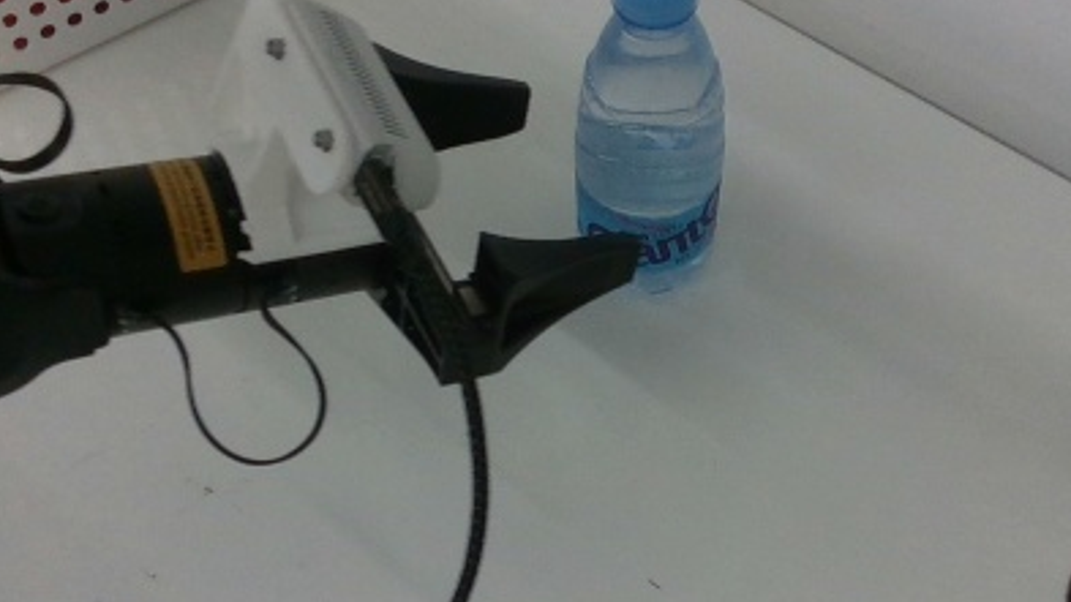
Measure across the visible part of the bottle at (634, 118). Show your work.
Physical size ≈ 6.0 cm
Edge pixels: (579, 118), (723, 118)
Apparent size = 723 - 579 = 144 px
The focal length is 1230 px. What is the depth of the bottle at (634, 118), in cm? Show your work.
Distance from the camera = focal length * physical size / apparent size = 1230 * 6.0 / 144 = 51.2 cm
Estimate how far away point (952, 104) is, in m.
0.698
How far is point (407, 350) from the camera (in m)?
0.559
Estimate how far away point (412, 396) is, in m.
0.546
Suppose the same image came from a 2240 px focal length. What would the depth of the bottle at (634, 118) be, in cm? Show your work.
Distance from the camera = focal length * physical size / apparent size = 2240 * 6.0 / 144 = 93.3 cm
